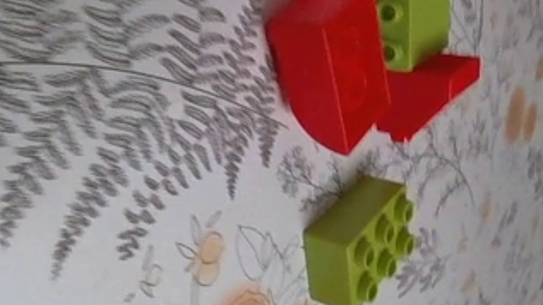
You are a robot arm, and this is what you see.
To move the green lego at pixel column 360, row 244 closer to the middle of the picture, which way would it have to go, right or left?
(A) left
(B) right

(A) left

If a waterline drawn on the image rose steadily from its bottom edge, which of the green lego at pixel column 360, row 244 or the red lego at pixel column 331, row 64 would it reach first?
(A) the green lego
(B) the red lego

(A) the green lego

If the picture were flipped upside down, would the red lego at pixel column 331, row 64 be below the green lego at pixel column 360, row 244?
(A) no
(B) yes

(B) yes

